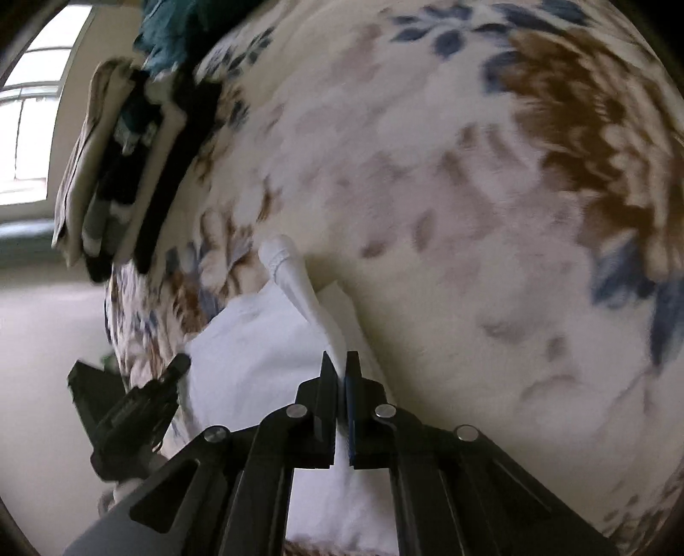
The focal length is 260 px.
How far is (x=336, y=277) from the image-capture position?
0.16 meters

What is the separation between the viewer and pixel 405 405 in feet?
0.46

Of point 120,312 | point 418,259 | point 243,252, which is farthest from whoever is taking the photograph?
point 120,312

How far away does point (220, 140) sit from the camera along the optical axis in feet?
0.76

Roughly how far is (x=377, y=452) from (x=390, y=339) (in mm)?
82

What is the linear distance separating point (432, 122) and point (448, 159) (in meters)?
0.03

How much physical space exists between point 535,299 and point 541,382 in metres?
0.04

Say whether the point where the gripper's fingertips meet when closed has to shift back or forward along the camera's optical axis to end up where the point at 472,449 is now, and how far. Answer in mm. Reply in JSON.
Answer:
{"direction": "back", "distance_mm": 71}

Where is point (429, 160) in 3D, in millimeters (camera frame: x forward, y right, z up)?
(124, 46, 70)

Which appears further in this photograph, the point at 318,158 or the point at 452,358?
the point at 318,158

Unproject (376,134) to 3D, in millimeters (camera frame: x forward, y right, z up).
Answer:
(139, 20, 95)

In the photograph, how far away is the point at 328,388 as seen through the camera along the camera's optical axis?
0.09 m

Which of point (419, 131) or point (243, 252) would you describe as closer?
point (419, 131)

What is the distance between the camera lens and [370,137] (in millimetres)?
141

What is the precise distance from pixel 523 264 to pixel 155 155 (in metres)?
0.40

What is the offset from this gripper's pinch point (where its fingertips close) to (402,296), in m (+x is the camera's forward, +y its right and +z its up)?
(0.009, 0.030, 0.033)

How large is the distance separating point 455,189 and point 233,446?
0.14 metres

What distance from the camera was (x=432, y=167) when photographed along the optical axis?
0.12 metres

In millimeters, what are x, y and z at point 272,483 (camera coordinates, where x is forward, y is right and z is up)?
(48, -17, -45)

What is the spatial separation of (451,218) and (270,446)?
12.4 centimetres

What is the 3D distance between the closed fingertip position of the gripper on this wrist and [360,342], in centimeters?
2.0

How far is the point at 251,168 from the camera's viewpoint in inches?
8.06

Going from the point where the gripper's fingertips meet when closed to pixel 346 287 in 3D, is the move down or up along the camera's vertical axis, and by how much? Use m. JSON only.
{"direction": "up", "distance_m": 0.038}

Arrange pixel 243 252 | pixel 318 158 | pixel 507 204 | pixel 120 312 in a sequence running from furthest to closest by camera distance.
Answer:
1. pixel 120 312
2. pixel 243 252
3. pixel 318 158
4. pixel 507 204

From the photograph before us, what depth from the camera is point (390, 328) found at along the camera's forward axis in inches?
5.62

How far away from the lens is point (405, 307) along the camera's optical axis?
137 mm

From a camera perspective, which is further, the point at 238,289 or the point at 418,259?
the point at 238,289
